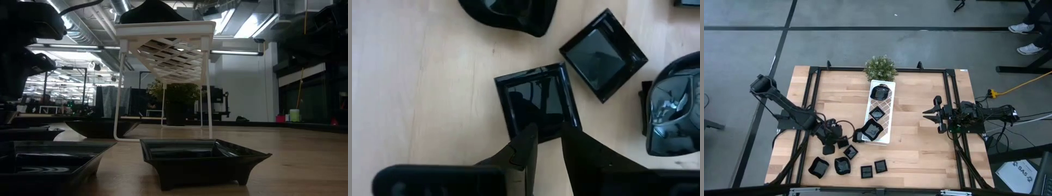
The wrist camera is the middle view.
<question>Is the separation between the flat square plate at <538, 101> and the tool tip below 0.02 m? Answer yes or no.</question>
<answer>No</answer>
